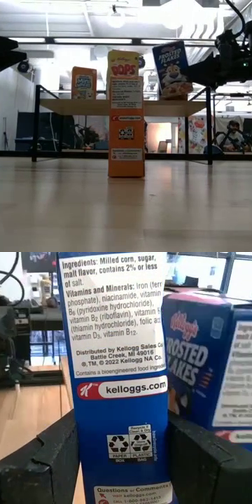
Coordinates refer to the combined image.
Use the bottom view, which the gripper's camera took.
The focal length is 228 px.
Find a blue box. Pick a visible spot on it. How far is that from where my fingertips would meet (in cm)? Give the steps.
Where the fingertips would meet: pixel (123, 416), depth ≈ 10.9 cm
Blue box: pixel (117, 378), depth ≈ 8.3 cm
Ahead = object depth - fingertip depth = 8.3 - 10.9 = -2.6 cm
Right of the fingertips ≈ -0.5 cm
Down from the fingertips ≈ -1.8 cm
Total distance = √(ahead² + right² + down²) = √((-2.6)² + (-0.5)² + (-1.8)²) = 3.2 cm
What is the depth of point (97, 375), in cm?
8.3
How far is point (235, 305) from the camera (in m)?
0.078
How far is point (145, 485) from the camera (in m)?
0.090
